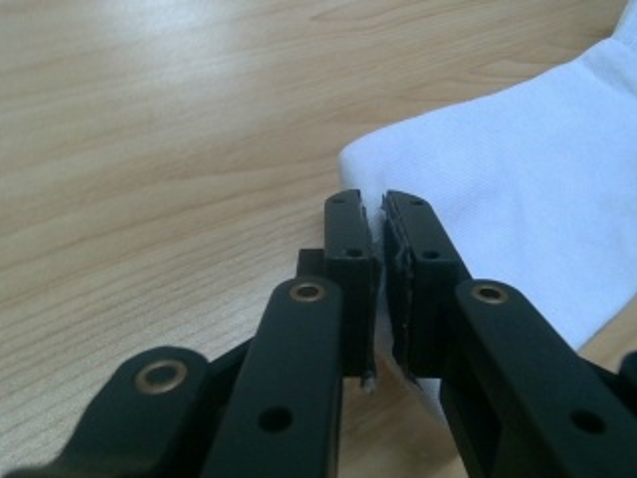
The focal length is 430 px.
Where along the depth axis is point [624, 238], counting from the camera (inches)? 5.3 inches
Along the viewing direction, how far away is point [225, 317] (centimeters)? 11.9 centimeters
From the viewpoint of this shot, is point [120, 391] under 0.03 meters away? no
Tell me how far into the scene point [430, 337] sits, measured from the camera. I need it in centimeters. 8.1 centimeters
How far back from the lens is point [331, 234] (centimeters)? 8.9 centimeters
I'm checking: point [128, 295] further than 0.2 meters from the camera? no
